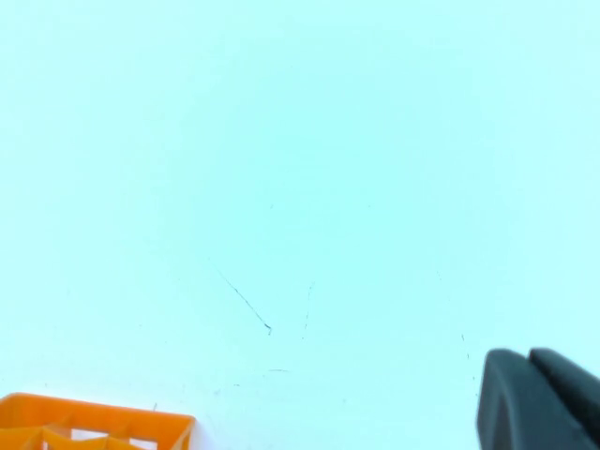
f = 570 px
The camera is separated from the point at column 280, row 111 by 57.6 cm.
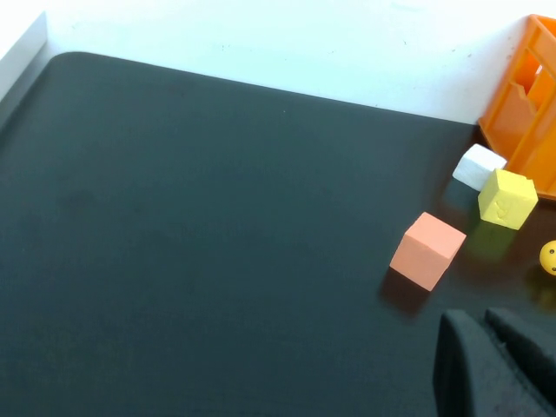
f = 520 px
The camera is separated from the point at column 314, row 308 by 36.9 cm.
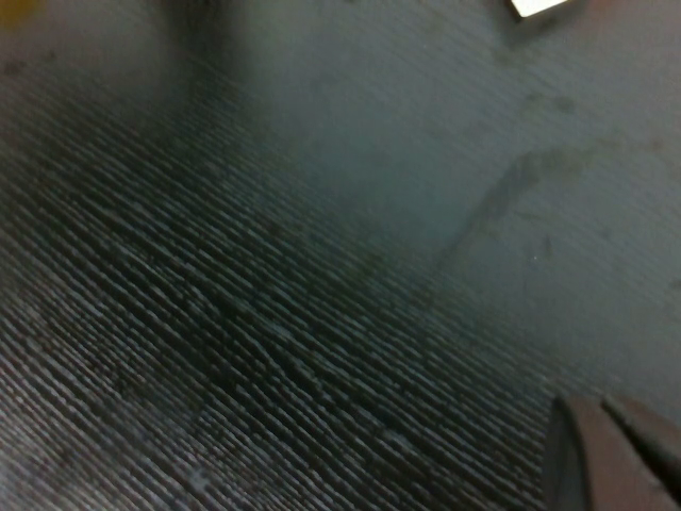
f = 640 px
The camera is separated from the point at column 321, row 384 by 29.5 cm.
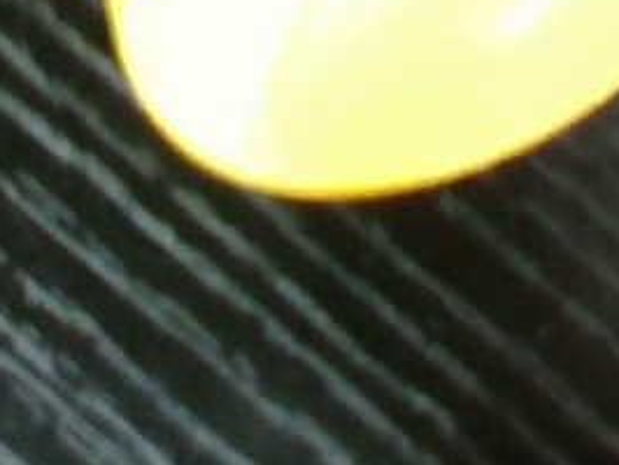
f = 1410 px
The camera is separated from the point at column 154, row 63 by 9.8 cm.
